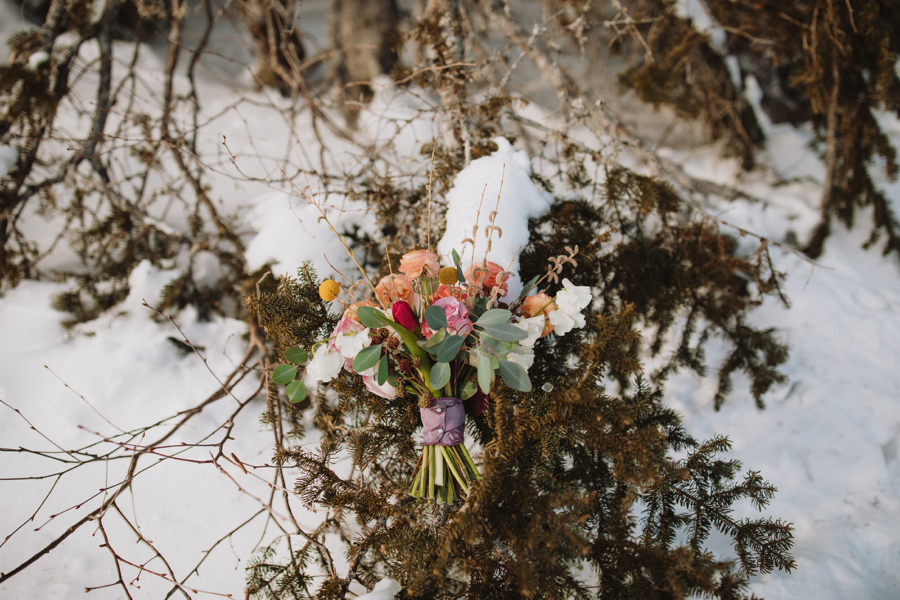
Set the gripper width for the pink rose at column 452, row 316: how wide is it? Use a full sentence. For the pink rose at column 452, row 316, the width is 5.3 cm.
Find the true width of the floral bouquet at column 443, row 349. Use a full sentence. Width-wise, the floral bouquet at column 443, row 349 comes in at 36.1 cm.
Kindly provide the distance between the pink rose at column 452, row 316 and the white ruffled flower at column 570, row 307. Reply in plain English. Straight-line distance, the pink rose at column 452, row 316 to the white ruffled flower at column 570, row 307: 13.2 cm.
